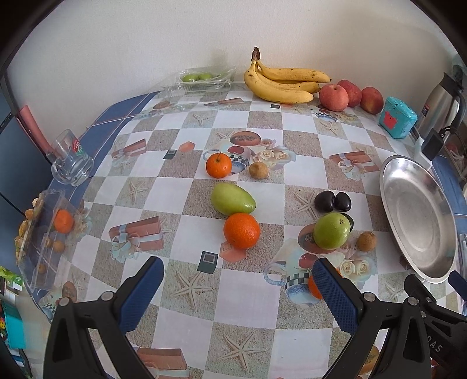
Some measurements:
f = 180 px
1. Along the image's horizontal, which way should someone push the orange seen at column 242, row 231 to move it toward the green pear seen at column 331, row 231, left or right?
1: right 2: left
1
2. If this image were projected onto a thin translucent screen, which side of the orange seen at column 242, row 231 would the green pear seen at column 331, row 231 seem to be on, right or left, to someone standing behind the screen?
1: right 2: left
2
